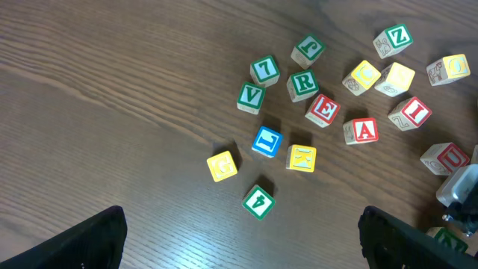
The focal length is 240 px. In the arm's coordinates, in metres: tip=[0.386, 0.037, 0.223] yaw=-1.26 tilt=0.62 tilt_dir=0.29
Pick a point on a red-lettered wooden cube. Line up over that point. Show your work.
Red-lettered wooden cube: pixel (411, 113)
Where the gripper would land: (237, 188)
Offset right in the image ≈ 0.219 m
Offset up in the image ≈ 0.097 m
Image right, in the arm's axes = (cos(yaw), sin(yaw)) = (cos(-1.26), sin(-1.26)) = (0.306, -0.952)
Image up, in the arm's axes = (-sin(yaw), cos(yaw)) = (0.952, 0.306)
Move = offset right × image right + offset up × image up = 0.219 × (0.306, -0.952) + 0.097 × (0.952, 0.306) = (0.159, -0.179) m
Target = tip + move = (0.386, 0.037) + (0.159, -0.179) = (0.545, -0.142) m
Length of the move = √(0.159² + (-0.179)²) = 0.239 m
Lined up already (within 0.02 m)? 0.239 ≥ 0.02, so no
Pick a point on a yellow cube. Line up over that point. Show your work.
Yellow cube: pixel (221, 164)
Where the gripper would land: (237, 188)
Offset right in the image ≈ -0.020 m
Offset up in the image ≈ 0.030 m
Image right, in the arm's axes = (cos(yaw), sin(yaw)) = (cos(-1.26), sin(-1.26)) = (0.306, -0.952)
Image up, in the arm's axes = (-sin(yaw), cos(yaw)) = (0.952, 0.306)
Move = offset right × image right + offset up × image up = -0.020 × (0.306, -0.952) + 0.030 × (0.952, 0.306) = (0.022, 0.028) m
Target = tip + move = (0.386, 0.037) + (0.022, 0.028) = (0.408, 0.065) m
Length of the move = √(0.022² + 0.028²) = 0.036 m
Lined up already (within 0.02 m)? 0.036 ≥ 0.02, so no
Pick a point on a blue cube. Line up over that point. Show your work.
Blue cube: pixel (266, 145)
Where the gripper would land: (237, 188)
Offset right in the image ≈ 0.035 m
Offset up in the image ≈ 0.055 m
Image right, in the arm's axes = (cos(yaw), sin(yaw)) = (cos(-1.26), sin(-1.26)) = (0.306, -0.952)
Image up, in the arm's axes = (-sin(yaw), cos(yaw)) = (0.952, 0.306)
Move = offset right × image right + offset up × image up = 0.035 × (0.306, -0.952) + 0.055 × (0.952, 0.306) = (0.063, -0.016) m
Target = tip + move = (0.386, 0.037) + (0.063, -0.016) = (0.449, 0.021) m
Length of the move = √(0.063² + (-0.016)²) = 0.065 m
Lined up already (within 0.02 m)? 0.065 ≥ 0.02, so no
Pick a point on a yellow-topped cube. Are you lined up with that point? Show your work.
Yellow-topped cube: pixel (393, 82)
Where the gripper would land: (237, 188)
Offset right in the image ≈ 0.199 m
Offset up in the image ≈ 0.137 m
Image right, in the arm's axes = (cos(yaw), sin(yaw)) = (cos(-1.26), sin(-1.26)) = (0.306, -0.952)
Image up, in the arm's axes = (-sin(yaw), cos(yaw)) = (0.952, 0.306)
Move = offset right × image right + offset up × image up = 0.199 × (0.306, -0.952) + 0.137 × (0.952, 0.306) = (0.191, -0.148) m
Target = tip + move = (0.386, 0.037) + (0.191, -0.148) = (0.577, -0.111) m
Length of the move = √(0.191² + (-0.148)²) = 0.242 m
Lined up (within 0.02 m)? 0.242 ≥ 0.02, so no
